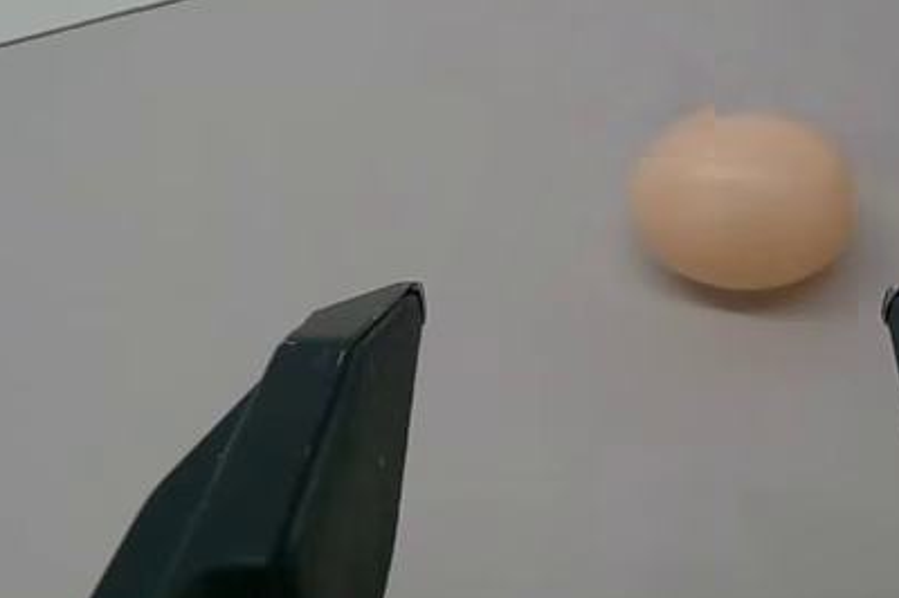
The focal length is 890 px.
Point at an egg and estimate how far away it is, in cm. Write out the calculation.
Location: (742, 198)
Endpoints: (631, 196), (854, 207)
Apparent size = sqrt((854 - 631)^2 + (207 - 196)^2) = 223 px
True size: about 4.7 cm
Distance from the camera = focal length * true size / apparent size = 890 * 4.7 / 223 = 18.8 cm
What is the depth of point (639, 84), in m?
0.251
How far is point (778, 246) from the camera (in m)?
0.181
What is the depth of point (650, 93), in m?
0.247
